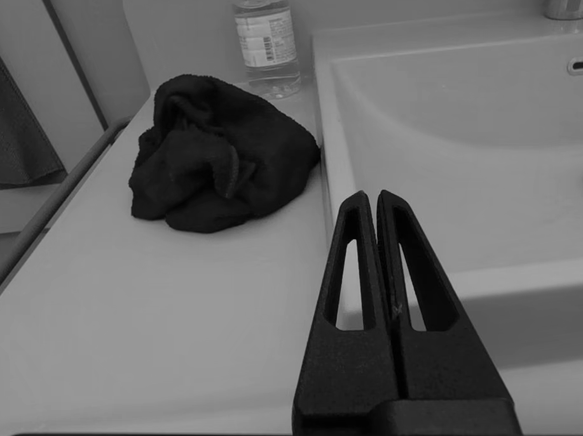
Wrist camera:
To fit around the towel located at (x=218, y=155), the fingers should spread 13.9 cm.
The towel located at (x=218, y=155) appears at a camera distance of 26.7 cm.
